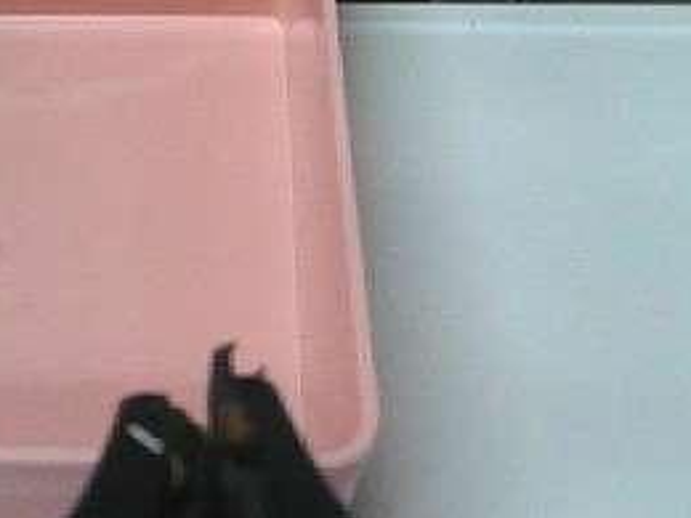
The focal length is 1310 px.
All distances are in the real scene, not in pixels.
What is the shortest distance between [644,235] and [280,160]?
0.447 ft

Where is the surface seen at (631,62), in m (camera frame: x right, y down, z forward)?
(0.120, -0.084, 0.570)

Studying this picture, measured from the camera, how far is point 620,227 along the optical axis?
0.501 meters

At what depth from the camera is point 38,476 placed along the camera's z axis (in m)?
0.293

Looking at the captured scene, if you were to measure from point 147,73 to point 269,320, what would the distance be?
14.4 cm

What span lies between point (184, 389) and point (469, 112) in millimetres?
184

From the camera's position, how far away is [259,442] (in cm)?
10.2

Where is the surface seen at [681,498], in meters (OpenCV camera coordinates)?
(0.099, 0.071, 0.422)

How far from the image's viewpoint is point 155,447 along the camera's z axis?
10.0 cm

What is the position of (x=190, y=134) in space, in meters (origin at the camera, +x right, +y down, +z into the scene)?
(-0.061, -0.049, 0.516)

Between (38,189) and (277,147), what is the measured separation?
0.313 ft

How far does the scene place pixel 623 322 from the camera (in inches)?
18.49

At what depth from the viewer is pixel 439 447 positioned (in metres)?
0.427

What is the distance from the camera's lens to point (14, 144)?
0.504 metres

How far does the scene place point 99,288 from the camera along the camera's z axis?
0.456 metres

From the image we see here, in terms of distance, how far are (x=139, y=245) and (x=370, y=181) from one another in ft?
0.314

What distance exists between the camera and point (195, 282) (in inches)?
18.15
